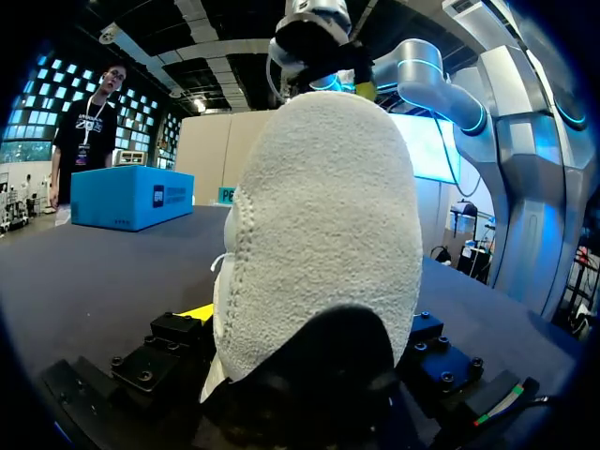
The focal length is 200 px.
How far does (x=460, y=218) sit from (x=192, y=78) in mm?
6951

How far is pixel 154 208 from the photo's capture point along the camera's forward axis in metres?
0.390

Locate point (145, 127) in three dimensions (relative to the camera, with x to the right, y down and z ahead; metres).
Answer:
(-4.729, -3.147, 4.156)

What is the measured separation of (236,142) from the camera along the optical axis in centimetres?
222.2

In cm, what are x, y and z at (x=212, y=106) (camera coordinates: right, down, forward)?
(-279.2, -399.4, 508.2)

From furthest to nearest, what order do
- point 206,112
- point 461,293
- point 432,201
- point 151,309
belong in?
1. point 206,112
2. point 432,201
3. point 461,293
4. point 151,309

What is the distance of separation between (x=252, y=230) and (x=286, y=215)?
1.0cm

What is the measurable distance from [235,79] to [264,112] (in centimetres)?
339.9

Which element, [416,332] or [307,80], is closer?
[416,332]

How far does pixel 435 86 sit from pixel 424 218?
7.986 ft

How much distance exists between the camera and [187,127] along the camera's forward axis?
2.175m

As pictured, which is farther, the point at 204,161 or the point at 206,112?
the point at 206,112

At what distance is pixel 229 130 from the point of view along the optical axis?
2.199 m

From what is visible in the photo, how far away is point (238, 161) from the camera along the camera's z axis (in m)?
2.261

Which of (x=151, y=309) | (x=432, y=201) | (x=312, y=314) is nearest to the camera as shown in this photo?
(x=312, y=314)

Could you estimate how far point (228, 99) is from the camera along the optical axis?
15.815 feet

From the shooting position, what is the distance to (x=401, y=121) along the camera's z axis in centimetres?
157.4

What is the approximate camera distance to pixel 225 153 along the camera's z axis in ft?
7.373

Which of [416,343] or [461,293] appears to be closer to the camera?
[416,343]

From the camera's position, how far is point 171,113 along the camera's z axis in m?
4.617

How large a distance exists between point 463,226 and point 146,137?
25.854ft

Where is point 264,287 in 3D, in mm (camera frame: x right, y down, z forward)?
(-9, 16, 51)

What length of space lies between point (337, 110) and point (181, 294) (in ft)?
0.610
